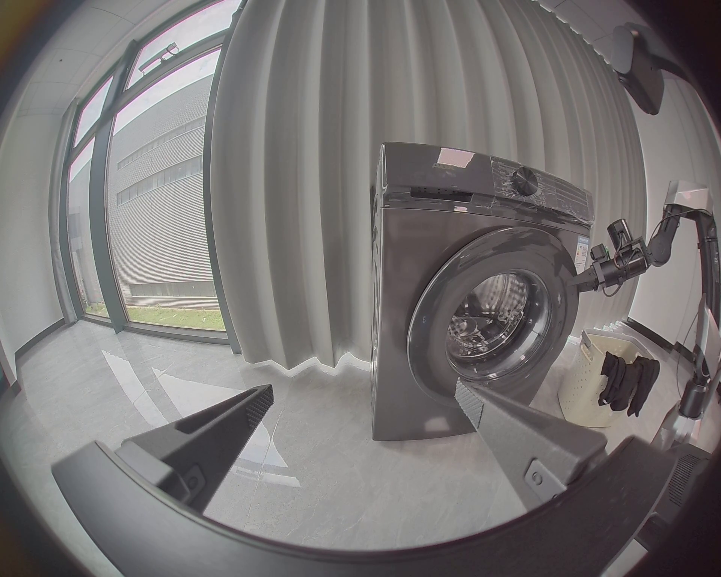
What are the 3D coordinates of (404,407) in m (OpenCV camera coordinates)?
(0.124, 0.333, 0.491)

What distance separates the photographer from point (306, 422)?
2.105 feet

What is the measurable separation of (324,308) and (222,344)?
0.838m

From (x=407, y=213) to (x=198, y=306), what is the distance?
5.101ft

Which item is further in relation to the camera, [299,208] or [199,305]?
[199,305]

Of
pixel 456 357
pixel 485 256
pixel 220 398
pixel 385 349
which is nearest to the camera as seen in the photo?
pixel 485 256

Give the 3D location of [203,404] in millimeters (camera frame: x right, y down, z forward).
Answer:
(-693, 516, 641)

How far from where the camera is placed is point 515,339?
0.477 m

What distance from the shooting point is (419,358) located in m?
0.396

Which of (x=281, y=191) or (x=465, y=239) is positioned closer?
(x=465, y=239)

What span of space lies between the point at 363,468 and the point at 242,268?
2.919 ft

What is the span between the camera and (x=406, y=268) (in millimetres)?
371

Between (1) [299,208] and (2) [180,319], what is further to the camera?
(2) [180,319]

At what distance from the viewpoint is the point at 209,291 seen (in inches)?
43.59

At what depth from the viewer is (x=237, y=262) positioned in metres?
0.762

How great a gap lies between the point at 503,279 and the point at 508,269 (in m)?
0.100

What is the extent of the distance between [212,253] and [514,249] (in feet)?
3.761

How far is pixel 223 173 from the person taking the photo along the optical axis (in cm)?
62.6

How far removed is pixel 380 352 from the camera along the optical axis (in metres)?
0.436

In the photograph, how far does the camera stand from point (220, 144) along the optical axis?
0.575 m

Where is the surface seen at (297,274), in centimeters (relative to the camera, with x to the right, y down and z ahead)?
(-26.6, -5.8, 80.7)

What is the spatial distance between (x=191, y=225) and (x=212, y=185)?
523 mm

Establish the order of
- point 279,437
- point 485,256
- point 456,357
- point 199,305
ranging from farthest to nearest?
point 199,305
point 279,437
point 456,357
point 485,256
